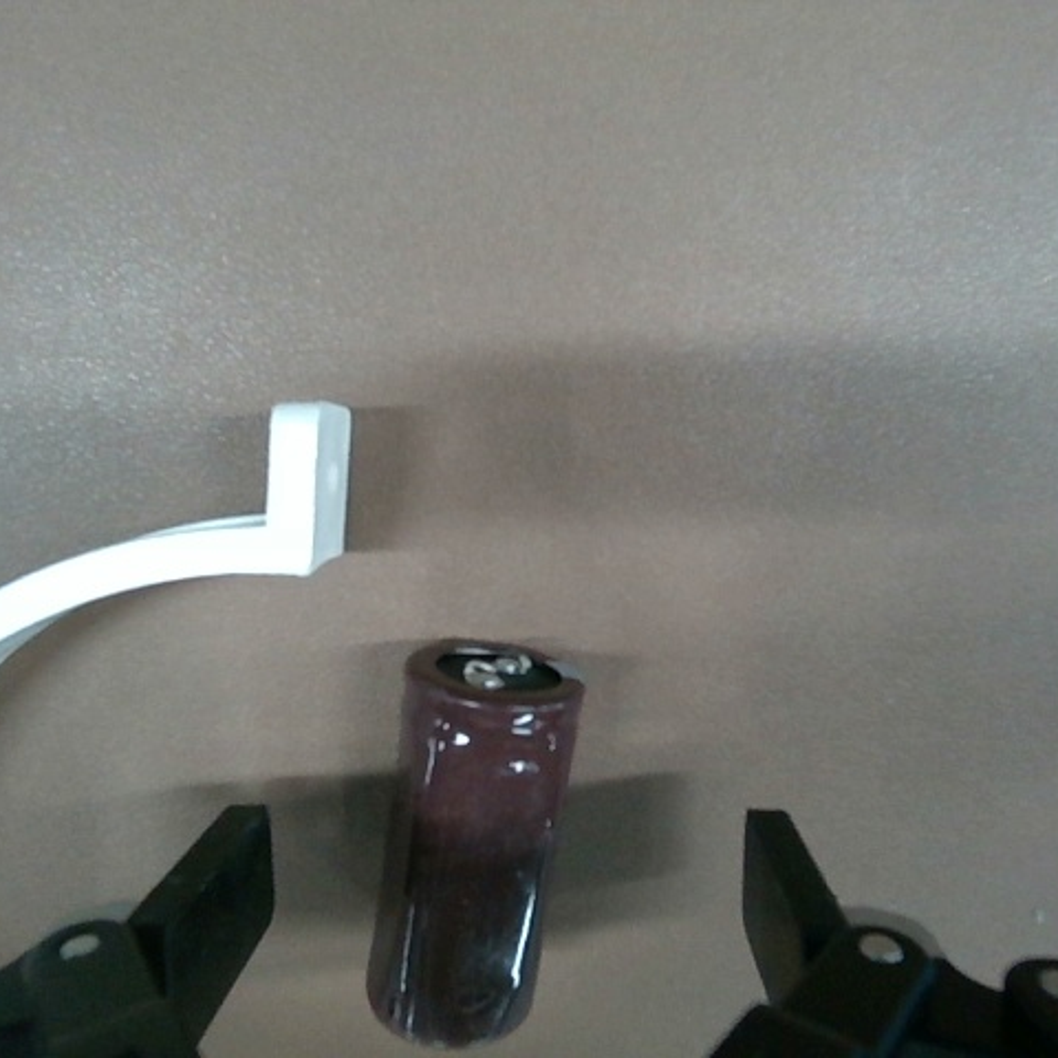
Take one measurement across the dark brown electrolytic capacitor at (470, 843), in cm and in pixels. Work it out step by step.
Physical size ≈ 2.6 cm
Endpoints: (391, 834), (551, 854)
Apparent size = √((551 − 391)² + (854 − 834)²) = 161 px
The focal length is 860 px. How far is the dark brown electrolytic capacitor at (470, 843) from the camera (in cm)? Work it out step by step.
Depth = focal length × physical size / apparent size = 860 × 2.6 / 161 = 13.9 cm
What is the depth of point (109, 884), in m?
0.157
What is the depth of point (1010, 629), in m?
0.165
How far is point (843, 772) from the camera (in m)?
0.167
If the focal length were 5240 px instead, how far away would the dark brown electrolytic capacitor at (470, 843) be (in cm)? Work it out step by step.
Depth = focal length × physical size / apparent size = 5240 × 2.6 / 161 = 84.6 cm
